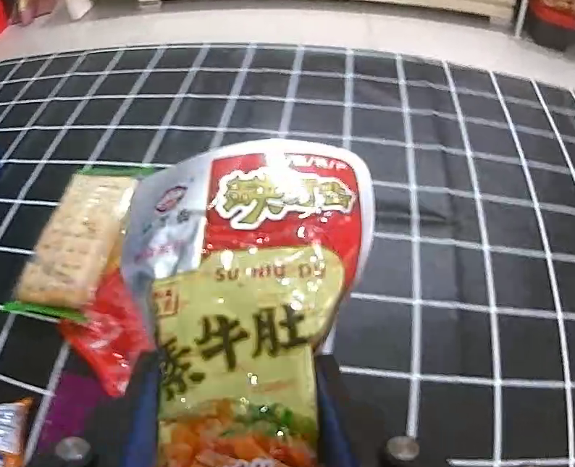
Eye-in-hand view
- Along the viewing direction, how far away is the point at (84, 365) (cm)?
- 23.1 centimetres.
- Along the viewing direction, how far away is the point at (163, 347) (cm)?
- 10.5 centimetres.
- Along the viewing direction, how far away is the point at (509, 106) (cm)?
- 38.0 centimetres.
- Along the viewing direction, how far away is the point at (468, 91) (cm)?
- 39.3 centimetres.
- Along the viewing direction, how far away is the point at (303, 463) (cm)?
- 9.2 centimetres.
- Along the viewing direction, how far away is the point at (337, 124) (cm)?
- 35.8 centimetres.
